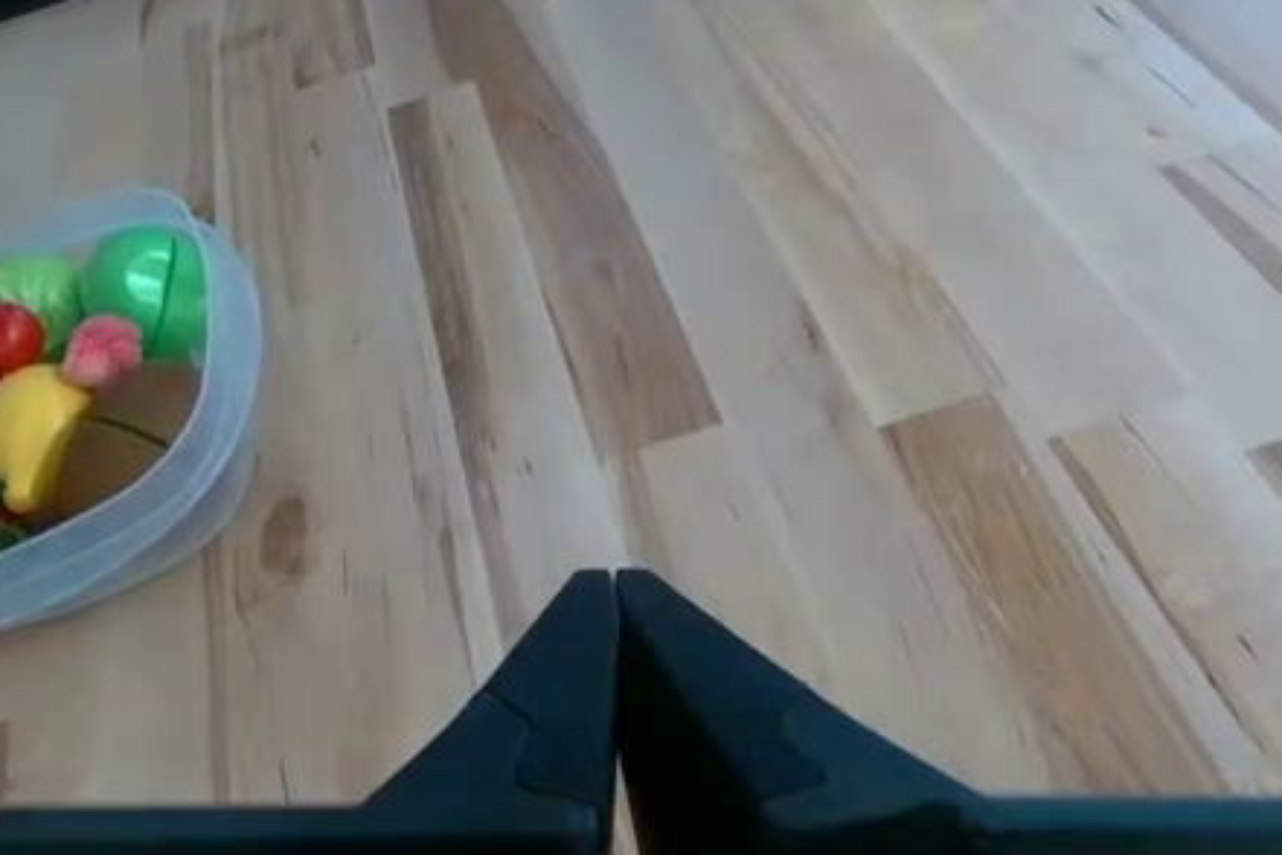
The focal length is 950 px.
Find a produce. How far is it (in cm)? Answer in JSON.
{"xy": [33, 405], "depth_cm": 31.4}
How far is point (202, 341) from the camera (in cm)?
34.2
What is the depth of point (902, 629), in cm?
26.5
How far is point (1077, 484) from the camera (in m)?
0.279
